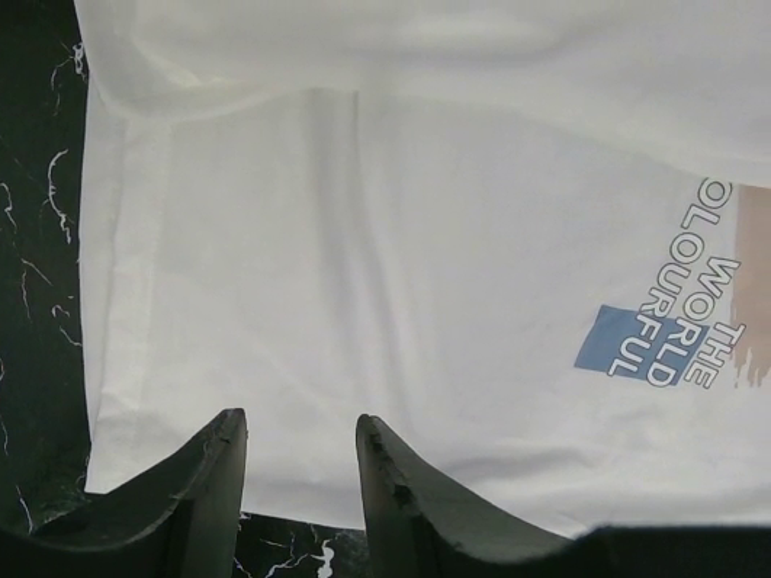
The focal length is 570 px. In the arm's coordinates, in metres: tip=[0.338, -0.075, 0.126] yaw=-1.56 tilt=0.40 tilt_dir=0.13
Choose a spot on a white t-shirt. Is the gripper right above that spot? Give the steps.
White t-shirt: pixel (324, 254)
Where the gripper would land: (317, 283)
Error right in the image ~ 0.003 m
Error up in the image ~ 0.013 m
Image right, in the arm's axes = (cos(yaw), sin(yaw)) = (cos(-1.56), sin(-1.56)) = (0.011, -1.000)
Image up, in the arm's axes = (-sin(yaw), cos(yaw)) = (1.000, 0.011)
Move = error right * image right + error up * image up = 0.003 * (0.011, -1.000) + 0.013 * (1.000, 0.011) = (0.013, -0.003) m
New position = tip + move = (0.338, -0.075) + (0.013, -0.003) = (0.351, -0.078) m
Distance to move = sqrt(0.013**2 + (-0.003)**2) = 0.013 m
Lined up (within 0.02 m)? 0.013 < 0.02, so yes
